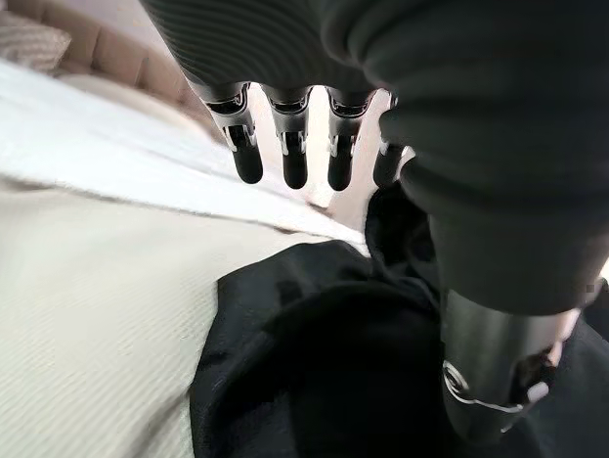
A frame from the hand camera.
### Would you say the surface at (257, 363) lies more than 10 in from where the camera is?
No.

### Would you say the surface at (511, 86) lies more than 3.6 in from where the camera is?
No.

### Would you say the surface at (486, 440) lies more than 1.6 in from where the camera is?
Yes.

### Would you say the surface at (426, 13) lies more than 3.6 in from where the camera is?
No.

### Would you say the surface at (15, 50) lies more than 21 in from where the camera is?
Yes.

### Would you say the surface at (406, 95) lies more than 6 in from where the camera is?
No.

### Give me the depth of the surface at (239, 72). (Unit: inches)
Roughly 3.5 in.

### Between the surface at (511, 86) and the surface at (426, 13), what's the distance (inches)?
Roughly 0.7 in.

